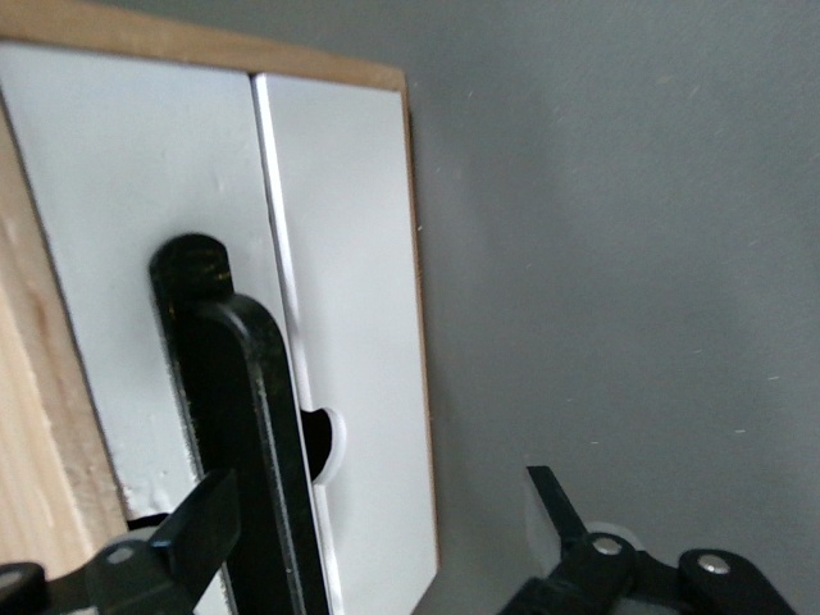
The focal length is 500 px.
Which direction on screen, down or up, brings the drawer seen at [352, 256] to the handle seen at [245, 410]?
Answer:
down
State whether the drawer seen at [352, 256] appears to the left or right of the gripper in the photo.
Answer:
left
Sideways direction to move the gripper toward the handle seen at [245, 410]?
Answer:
left
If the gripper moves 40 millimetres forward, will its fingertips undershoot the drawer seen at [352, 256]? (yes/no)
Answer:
yes
